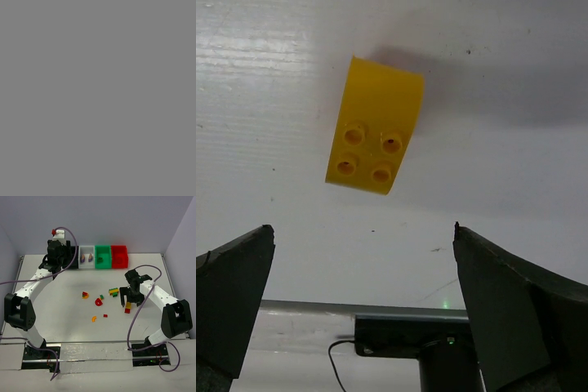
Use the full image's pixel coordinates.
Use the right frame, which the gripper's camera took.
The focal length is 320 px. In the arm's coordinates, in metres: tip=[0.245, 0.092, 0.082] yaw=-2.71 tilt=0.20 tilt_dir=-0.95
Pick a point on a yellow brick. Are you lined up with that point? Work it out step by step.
Yellow brick: pixel (375, 124)
Spot straight below the gripper: (371, 150)
Gap right in the picture ≈ 0.005 m
Gap up in the picture ≈ 0.047 m
Picture right, in the arm's axes = (cos(yaw), sin(yaw)) = (cos(-2.71), sin(-2.71)) = (-0.908, -0.418)
Picture up, in the arm's axes = (-sin(yaw), cos(yaw)) = (0.418, -0.908)
Move = gap right · picture right + gap up · picture up = 0.005 · (-0.908, -0.418) + 0.047 · (0.418, -0.908) = (0.015, -0.045) m
New position = tip + move = (0.245, 0.092) + (0.015, -0.045) = (0.260, 0.047) m
Length of the move = √(0.015² + (-0.045)²) = 0.047 m
Lined up (within 0.02 m)? 0.047 ≥ 0.02, so no
